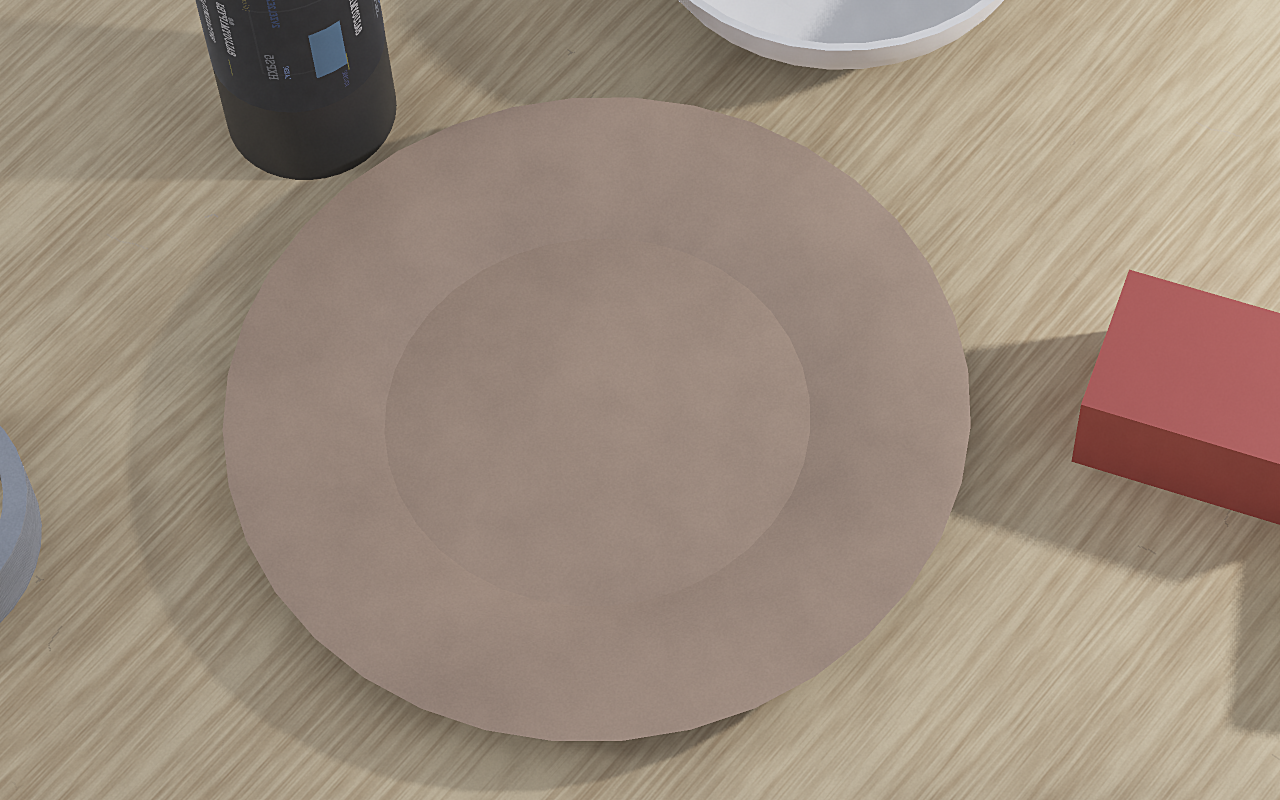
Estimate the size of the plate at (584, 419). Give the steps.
True span ~ 24.2 cm
Edges: (224, 419), (969, 419)
Span in pixels = 969 - 224 = 745 px
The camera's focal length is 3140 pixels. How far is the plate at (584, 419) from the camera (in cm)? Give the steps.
Depth = focal length * true span / span in pixels = 3140 * 24.2 / 745 = 102.0 cm
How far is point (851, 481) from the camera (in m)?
1.010
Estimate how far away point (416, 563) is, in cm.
100.3
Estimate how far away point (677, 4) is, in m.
1.123
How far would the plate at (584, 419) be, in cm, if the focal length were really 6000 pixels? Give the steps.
Depth = focal length * true span / span in pixels = 6000 * 24.2 / 745 = 194.9 cm
